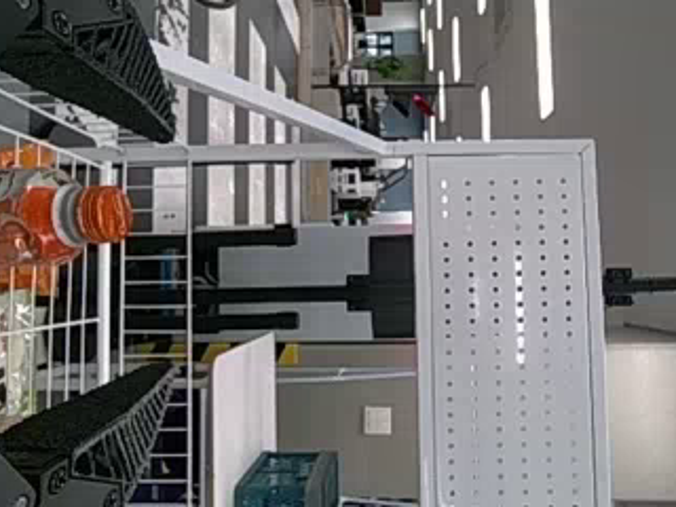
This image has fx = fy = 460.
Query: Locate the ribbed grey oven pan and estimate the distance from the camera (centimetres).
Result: Not in this picture
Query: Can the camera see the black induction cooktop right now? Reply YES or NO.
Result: NO
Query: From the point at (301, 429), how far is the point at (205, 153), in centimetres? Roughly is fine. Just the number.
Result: 186
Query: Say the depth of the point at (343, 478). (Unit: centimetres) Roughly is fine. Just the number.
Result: 207
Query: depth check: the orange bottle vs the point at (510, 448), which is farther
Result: point at (510, 448)
